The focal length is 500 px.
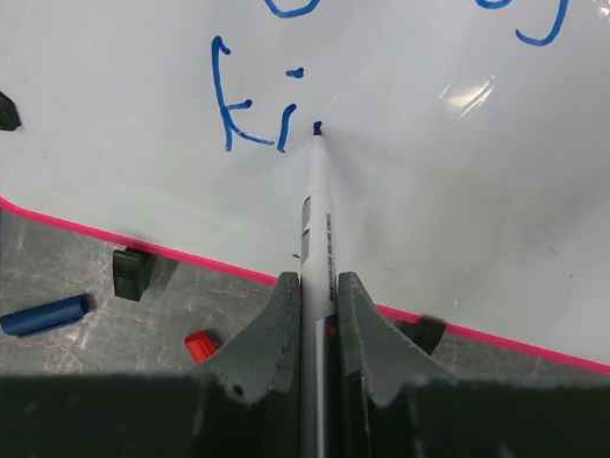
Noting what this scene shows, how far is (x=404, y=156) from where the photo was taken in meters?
0.186

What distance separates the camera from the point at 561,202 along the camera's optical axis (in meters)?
0.185

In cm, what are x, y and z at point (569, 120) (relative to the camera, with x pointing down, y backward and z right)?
(-3.6, -16.2, 8.8)

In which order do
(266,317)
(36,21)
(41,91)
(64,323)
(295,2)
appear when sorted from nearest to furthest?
(266,317)
(295,2)
(36,21)
(41,91)
(64,323)

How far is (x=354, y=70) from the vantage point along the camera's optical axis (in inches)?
6.55

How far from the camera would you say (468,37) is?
0.151 meters

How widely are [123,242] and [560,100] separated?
0.206 meters

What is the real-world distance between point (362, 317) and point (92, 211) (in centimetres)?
18.7

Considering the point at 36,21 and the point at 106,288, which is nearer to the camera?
the point at 36,21

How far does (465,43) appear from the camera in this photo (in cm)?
15.2

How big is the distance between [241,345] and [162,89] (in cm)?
13.2

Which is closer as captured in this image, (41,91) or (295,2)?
(295,2)

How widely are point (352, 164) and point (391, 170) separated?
15mm

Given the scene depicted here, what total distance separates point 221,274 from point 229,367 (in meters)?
0.207

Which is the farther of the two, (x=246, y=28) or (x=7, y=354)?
(x=7, y=354)

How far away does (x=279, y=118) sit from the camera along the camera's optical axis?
0.611 feet

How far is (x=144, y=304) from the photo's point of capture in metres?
0.278

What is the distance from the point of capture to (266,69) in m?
0.174

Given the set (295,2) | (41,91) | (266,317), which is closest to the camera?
(266,317)

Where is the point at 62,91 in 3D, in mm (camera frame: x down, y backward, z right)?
(-54, -199, -94)

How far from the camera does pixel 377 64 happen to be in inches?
6.43

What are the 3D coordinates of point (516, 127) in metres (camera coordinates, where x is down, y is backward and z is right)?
(-0.035, -0.168, 0.072)

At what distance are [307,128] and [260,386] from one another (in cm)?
13.5
